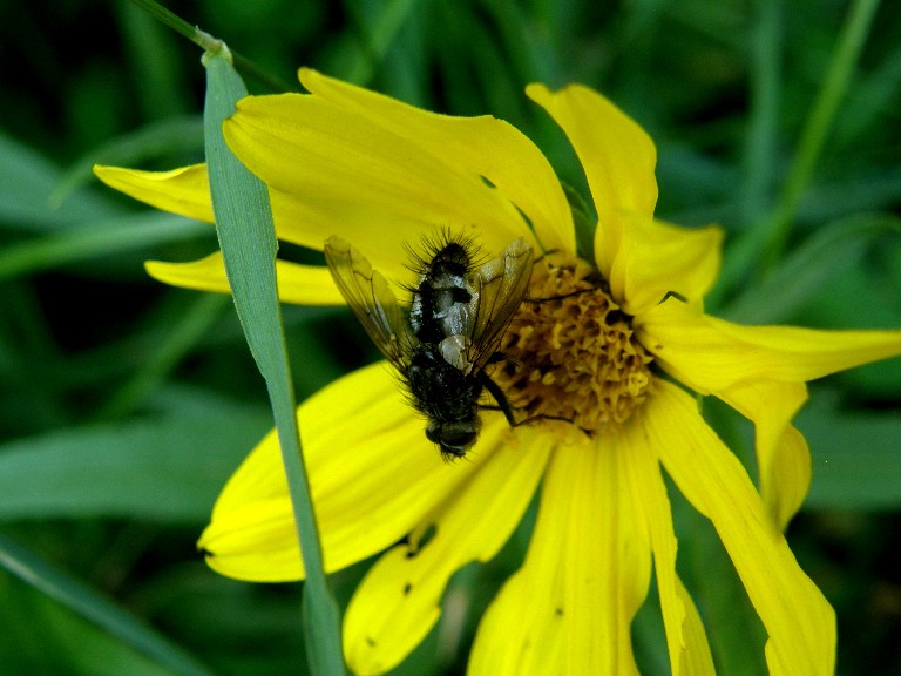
Q1. How far into the scene is the surface at column 448, row 299, counting from the camera?
(A) 160 millimetres (B) 90 millimetres
A1. (B) 90 millimetres

Q2. Please report the distance between the lens and the yellow petal at column 364, row 181.
(A) 41 millimetres (B) 85 millimetres
A2. (B) 85 millimetres

Q3. Is distance camera to the surface at column 446, row 21 smaller than 200 millimetres?
(A) Yes (B) No
A3. (A) Yes

Q4. Estimate the distance from the camera to the hairy black fly at column 440, row 328.
(A) 91 millimetres (B) 197 millimetres (C) 429 millimetres (D) 42 millimetres
A4. (A) 91 millimetres

Q5. What depth does the camera see the surface at column 319, row 458 at?
(A) 95 millimetres (B) 50 millimetres
A5. (A) 95 millimetres

